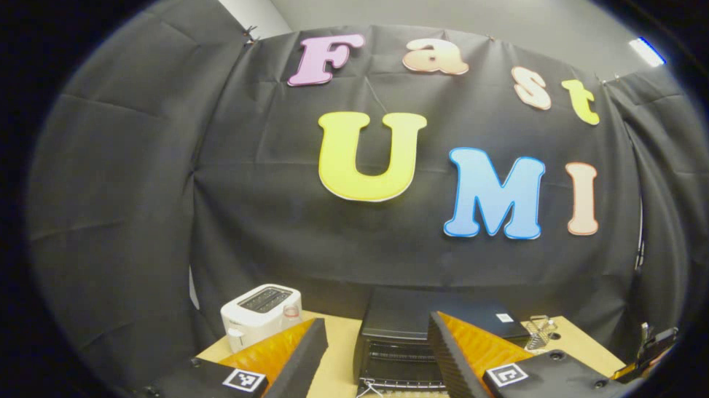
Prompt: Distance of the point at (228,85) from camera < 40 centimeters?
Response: Nope

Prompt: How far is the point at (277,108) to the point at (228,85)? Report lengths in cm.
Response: Around 35.8 centimeters

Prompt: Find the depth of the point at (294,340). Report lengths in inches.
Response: Around 4.2 inches

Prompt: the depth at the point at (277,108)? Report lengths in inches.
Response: Around 31.4 inches

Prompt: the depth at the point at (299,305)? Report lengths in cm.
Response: Around 57.2 centimeters

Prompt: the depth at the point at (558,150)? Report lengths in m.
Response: Around 0.611 meters

